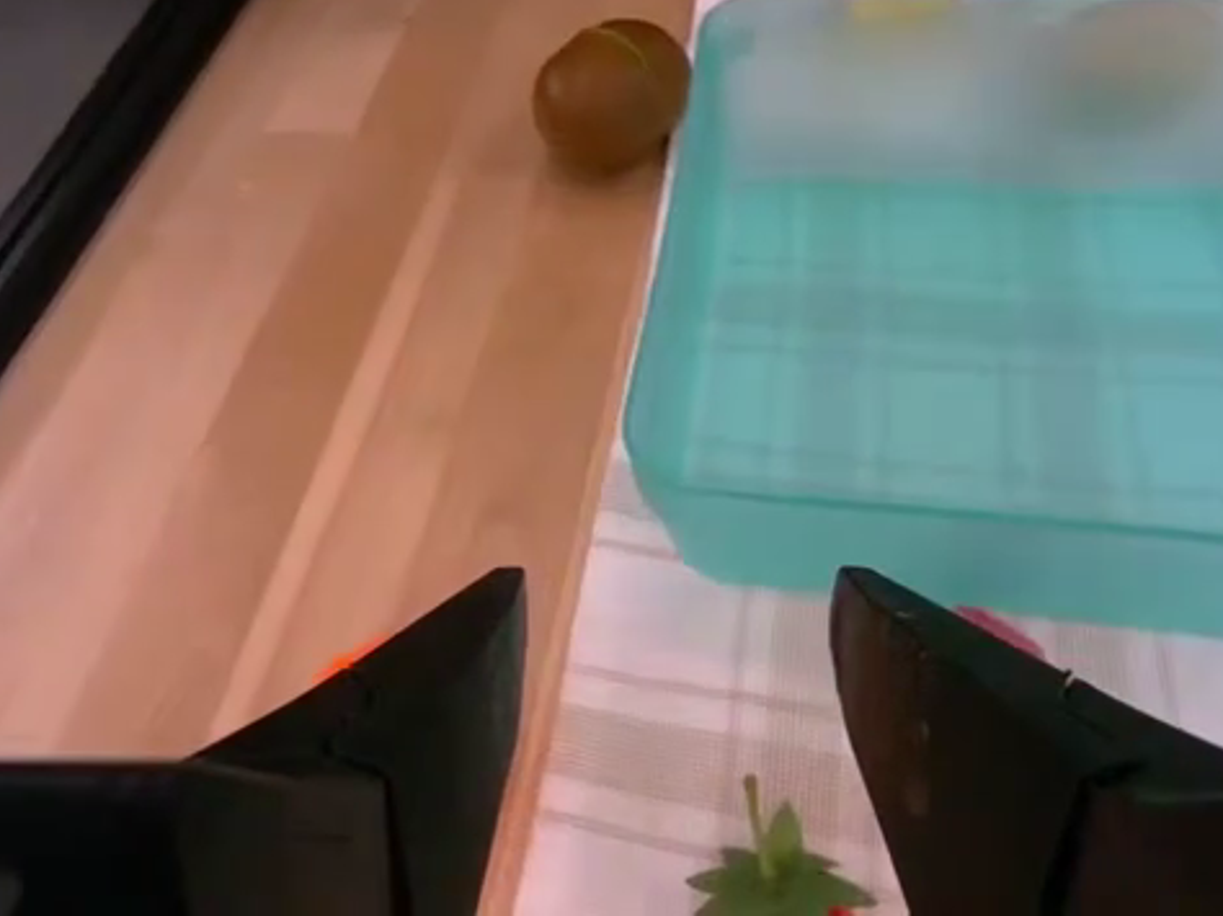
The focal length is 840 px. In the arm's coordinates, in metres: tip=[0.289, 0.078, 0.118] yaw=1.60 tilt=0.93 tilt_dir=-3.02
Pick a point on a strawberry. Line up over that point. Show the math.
Strawberry: pixel (770, 878)
Going straight down, the gripper lands at: (712, 798)
Error right in the image ≈ 0.012 m
Error up in the image ≈ -0.018 m
Image right, in the arm's axes = (cos(yaw), sin(yaw)) = (cos(1.60), sin(1.60)) = (-0.029, 1.000)
Image up, in the arm's axes = (-sin(yaw), cos(yaw)) = (-1.000, -0.029)
Move = error right · image right + error up · image up = 0.012 · (-0.029, 1.000) + (-0.018) · (-1.000, -0.029) = (0.018, 0.013) m
Goal = tip + move = (0.289, 0.078) + (0.018, 0.013) = (0.307, 0.091) m
Distance to move = √(0.018² + 0.013²) = 0.022 m
Lined up before the move (within 0.02 m)? 0.022 ≥ 0.02, so no
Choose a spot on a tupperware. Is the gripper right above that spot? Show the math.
Tupperware: pixel (1038, 375)
Going straight down, the gripper lands at: (712, 798)
Error right in the image ≈ 0.111 m
Error up in the image ≈ 0.122 m
Image right, in the arm's axes = (cos(yaw), sin(yaw)) = (cos(1.60), sin(1.60)) = (-0.029, 1.000)
Image up, in the arm's axes = (-sin(yaw), cos(yaw)) = (-1.000, -0.029)
Move = error right · image right + error up · image up = 0.111 · (-0.029, 1.000) + 0.122 · (-1.000, -0.029) = (-0.125, 0.107) m
Goal = tip + move = (0.289, 0.078) + (-0.125, 0.107) = (0.164, 0.185) m
Distance to move = √((-0.125)² + 0.107²) = 0.165 m
Lined up (within 0.02 m)? 0.165 ≥ 0.02, so no
